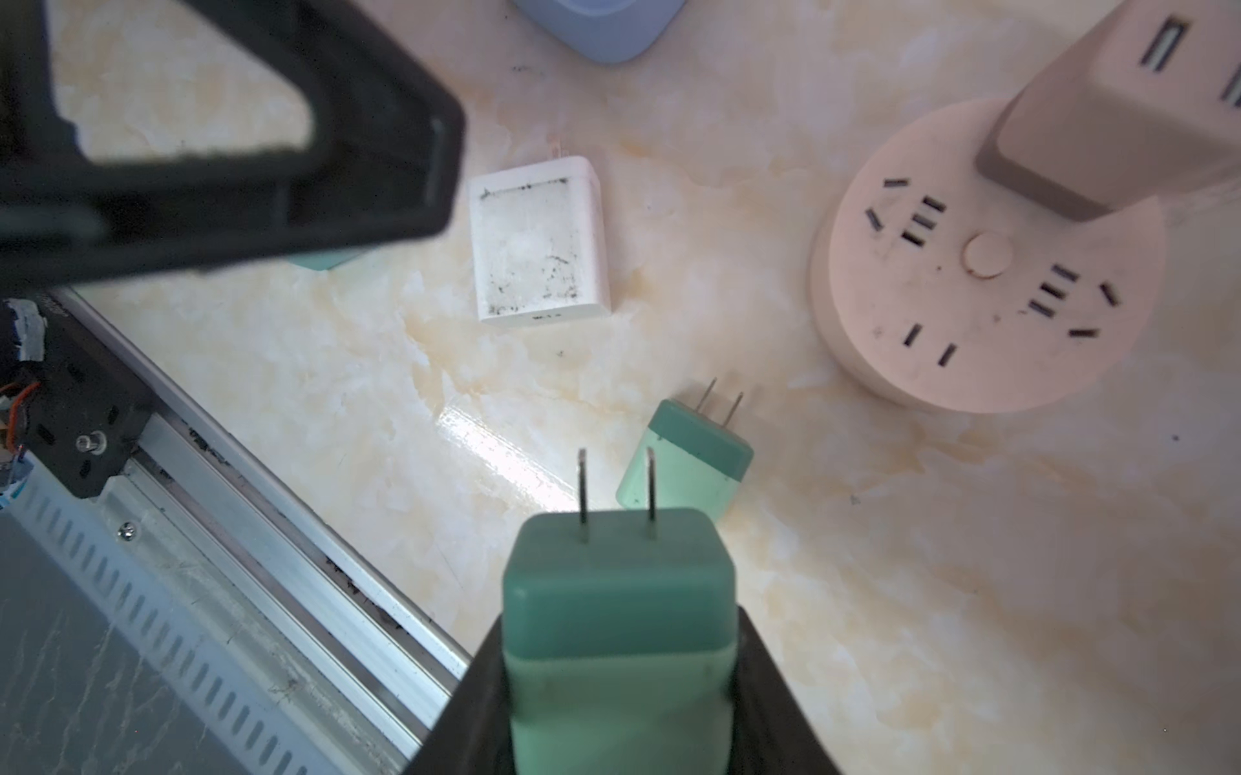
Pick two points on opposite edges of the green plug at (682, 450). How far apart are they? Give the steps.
Physical span ≈ 4.0 cm
Endpoints: (645, 432), (741, 479)
Apparent span = sqrt((741 - 645)^2 + (479 - 432)^2) = 107 px
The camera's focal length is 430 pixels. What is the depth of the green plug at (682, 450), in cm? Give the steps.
Depth = focal length * physical span / apparent span = 430 * 4.0 / 107 = 16.1 cm
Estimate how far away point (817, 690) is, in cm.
18.4
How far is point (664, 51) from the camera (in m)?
0.196
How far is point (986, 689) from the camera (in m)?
0.172
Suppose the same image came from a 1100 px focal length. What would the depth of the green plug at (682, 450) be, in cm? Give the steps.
Depth = focal length * physical span / apparent span = 1100 * 4.0 / 107 = 41.1 cm
